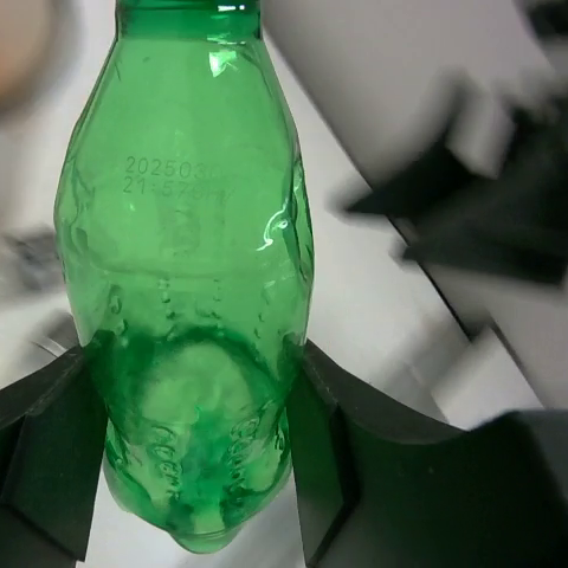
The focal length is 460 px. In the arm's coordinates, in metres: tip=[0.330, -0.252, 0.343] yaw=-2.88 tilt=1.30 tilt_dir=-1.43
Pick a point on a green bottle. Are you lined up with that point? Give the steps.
Green bottle: pixel (187, 226)
Spot straight below the gripper: (198, 341)
Error right in the image ≈ -0.026 m
Error up in the image ≈ 0.005 m
Image right, in the arm's axes = (cos(yaw), sin(yaw)) = (cos(-2.88), sin(-2.88)) = (-0.966, -0.259)
Image up, in the arm's axes = (-sin(yaw), cos(yaw)) = (0.259, -0.966)
Move = error right * image right + error up * image up = -0.026 * (-0.966, -0.259) + 0.005 * (0.259, -0.966) = (0.026, 0.002) m
Target = tip + move = (0.330, -0.252) + (0.026, 0.002) = (0.356, -0.250) m
Distance to move = sqrt(0.026^2 + 0.002^2) = 0.026 m
Lined up (within 0.02 m)? 0.026 >= 0.02, so no
